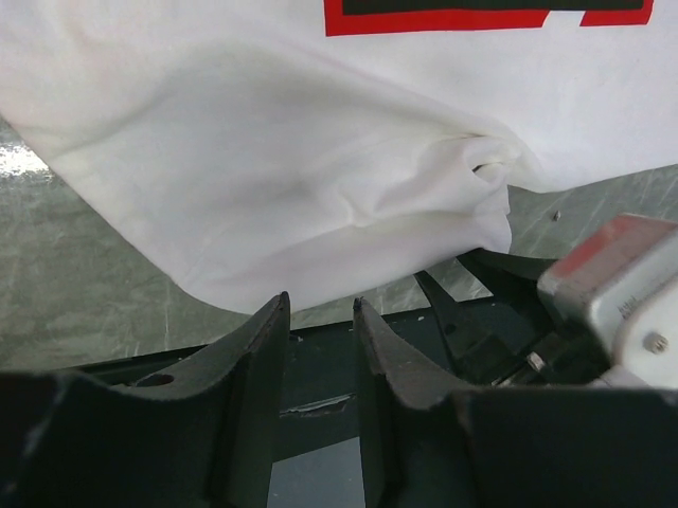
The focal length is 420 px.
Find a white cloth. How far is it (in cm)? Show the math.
Pixel: (269, 156)
Edges: (339, 36), (339, 296)
Apparent size = 296 − 36 = 260 px
Actual size ≈ 15.4 cm
Distance = focal length × actual size ÷ apparent size = 420 × 15.4 ÷ 260 = 24.9 cm
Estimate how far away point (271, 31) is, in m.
0.201
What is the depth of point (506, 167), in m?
0.296
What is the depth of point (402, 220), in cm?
27.8
